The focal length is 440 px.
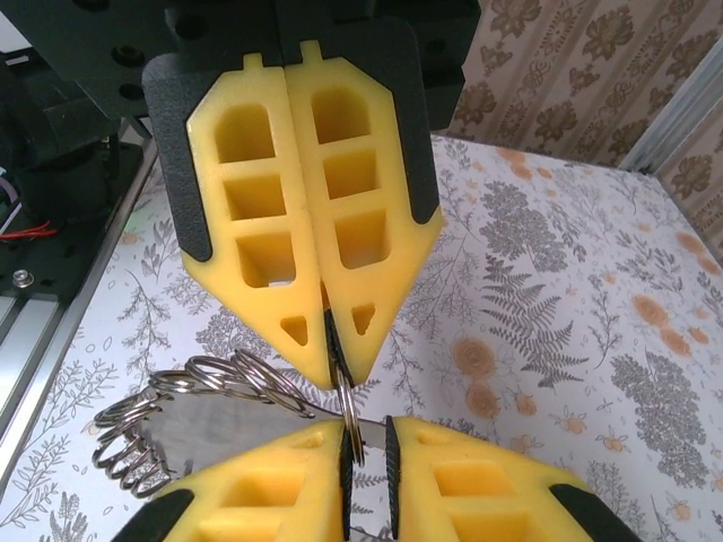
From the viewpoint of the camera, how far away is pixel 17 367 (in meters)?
0.302

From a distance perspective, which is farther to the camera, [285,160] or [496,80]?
[496,80]

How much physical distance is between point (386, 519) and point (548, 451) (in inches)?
5.70

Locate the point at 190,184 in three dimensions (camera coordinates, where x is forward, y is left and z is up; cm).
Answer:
(8.4, 3.3, 1.7)

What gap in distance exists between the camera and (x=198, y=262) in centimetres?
8.5

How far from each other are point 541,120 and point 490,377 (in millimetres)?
494

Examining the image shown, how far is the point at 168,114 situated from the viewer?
83 millimetres

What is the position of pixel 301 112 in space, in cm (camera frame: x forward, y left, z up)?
(8.5, 1.2, 3.1)

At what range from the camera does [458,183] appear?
559mm

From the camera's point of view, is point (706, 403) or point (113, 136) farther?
point (706, 403)

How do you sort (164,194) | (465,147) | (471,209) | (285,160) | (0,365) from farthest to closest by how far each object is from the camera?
(465,147) > (471,209) > (164,194) > (0,365) > (285,160)

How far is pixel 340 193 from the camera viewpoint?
9.6 cm

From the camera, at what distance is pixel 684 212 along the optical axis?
0.654m

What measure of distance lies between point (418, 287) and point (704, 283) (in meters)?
0.380

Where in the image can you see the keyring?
(351, 420)

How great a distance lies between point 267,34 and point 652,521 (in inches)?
16.25

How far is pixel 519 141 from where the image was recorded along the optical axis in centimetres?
73.0

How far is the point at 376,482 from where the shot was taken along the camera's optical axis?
0.305 meters
